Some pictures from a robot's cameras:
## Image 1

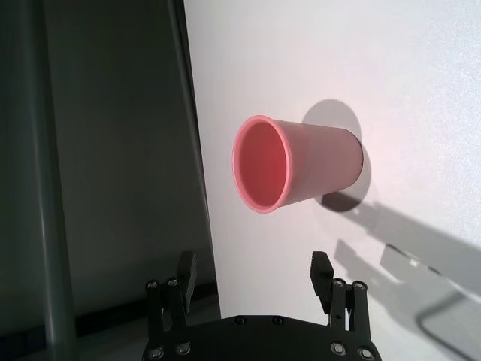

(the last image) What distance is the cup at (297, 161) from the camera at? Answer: 6.8 inches
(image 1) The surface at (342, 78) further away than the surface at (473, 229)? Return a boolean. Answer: True
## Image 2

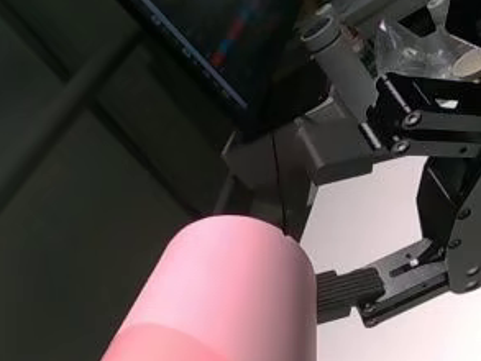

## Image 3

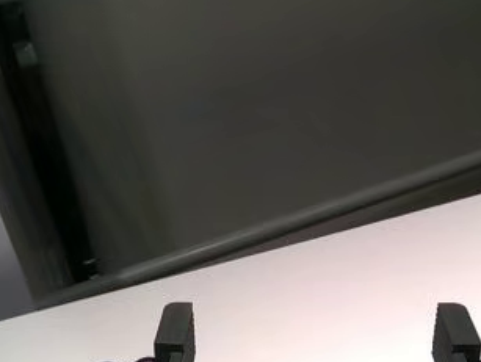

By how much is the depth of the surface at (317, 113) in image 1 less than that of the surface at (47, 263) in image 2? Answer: 33.5 inches
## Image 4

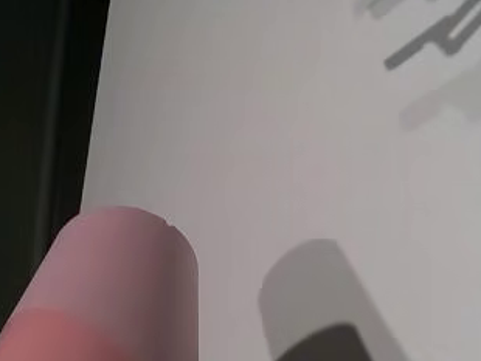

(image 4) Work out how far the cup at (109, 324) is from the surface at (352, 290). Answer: 6.4 inches
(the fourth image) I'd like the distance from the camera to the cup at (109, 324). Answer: 5.5 inches
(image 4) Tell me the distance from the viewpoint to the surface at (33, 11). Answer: 50.4 inches
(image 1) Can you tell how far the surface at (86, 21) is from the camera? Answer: 36.1 inches
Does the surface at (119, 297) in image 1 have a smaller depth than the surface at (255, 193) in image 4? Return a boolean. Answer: False
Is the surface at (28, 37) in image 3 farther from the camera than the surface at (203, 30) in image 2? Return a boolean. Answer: False
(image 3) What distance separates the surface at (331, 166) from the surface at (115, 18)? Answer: 15.6 inches
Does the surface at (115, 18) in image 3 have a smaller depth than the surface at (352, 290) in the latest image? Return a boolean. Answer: False
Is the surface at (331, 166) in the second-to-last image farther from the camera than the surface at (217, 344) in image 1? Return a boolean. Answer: True
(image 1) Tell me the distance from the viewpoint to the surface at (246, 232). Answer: 14.9 inches
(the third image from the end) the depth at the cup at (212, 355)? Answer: 5.5 inches
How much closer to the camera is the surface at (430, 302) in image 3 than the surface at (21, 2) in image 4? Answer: 35.4 inches
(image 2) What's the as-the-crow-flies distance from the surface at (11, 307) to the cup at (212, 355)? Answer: 37.5 inches
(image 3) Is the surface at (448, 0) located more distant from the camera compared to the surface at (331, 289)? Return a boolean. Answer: True
